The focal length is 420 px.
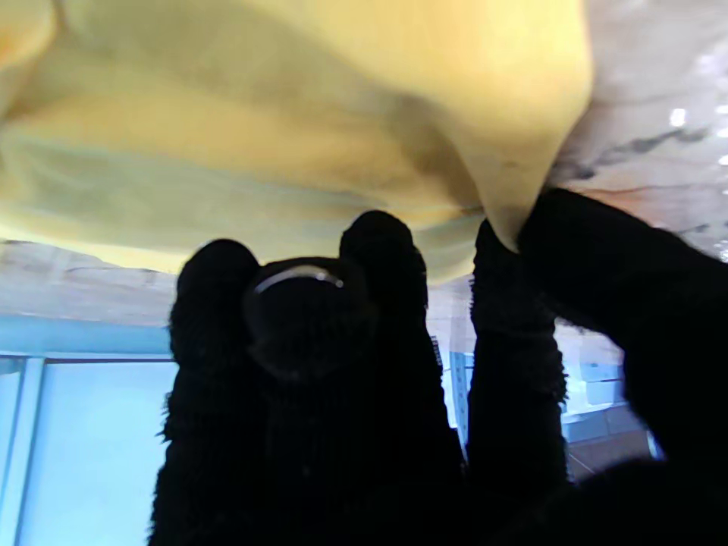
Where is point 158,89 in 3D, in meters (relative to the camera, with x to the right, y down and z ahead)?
(-0.035, -0.031, 0.073)

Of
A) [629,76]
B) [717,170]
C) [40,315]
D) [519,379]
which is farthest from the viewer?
[40,315]

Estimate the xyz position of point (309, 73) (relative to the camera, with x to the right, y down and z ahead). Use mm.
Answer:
(-8, -31, 65)

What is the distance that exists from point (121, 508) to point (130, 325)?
0.434 ft

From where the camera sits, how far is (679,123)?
0.07m

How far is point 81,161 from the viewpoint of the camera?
0.09 meters

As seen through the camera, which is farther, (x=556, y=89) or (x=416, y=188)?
(x=416, y=188)

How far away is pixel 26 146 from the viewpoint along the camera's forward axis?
0.276ft

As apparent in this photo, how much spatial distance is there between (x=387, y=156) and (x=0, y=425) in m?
0.35

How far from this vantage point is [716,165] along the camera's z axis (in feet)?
0.26

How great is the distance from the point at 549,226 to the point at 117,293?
225 millimetres

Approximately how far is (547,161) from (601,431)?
62.1 cm

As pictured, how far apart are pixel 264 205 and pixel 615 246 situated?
7.8 centimetres

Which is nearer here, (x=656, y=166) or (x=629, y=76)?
(x=629, y=76)

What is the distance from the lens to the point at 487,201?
0.09m

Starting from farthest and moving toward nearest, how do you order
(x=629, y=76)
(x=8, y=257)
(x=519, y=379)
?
(x=8, y=257) → (x=519, y=379) → (x=629, y=76)

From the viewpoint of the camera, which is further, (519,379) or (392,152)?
(519,379)

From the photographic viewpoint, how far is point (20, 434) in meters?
0.30

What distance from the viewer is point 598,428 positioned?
1.840ft

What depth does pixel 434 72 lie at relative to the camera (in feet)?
0.20

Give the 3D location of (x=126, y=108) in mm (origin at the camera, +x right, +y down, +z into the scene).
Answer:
(-42, -29, 77)

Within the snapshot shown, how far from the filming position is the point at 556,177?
0.09 meters

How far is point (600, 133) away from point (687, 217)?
5.1 cm
